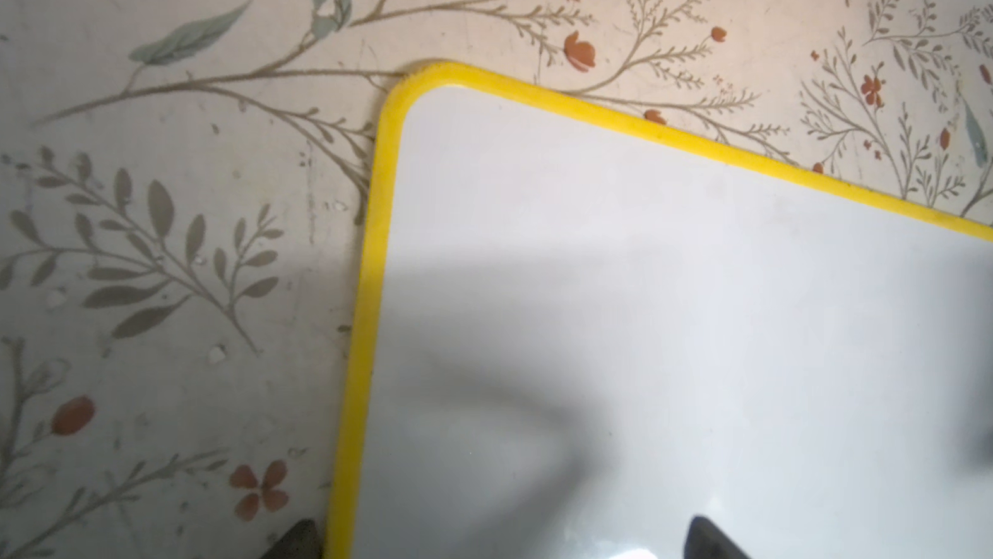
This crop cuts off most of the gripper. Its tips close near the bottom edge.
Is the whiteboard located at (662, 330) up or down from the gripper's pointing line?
Up
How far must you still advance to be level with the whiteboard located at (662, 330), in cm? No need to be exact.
Approximately 5 centimeters
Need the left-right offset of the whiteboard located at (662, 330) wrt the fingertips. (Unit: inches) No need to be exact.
2 inches to the right
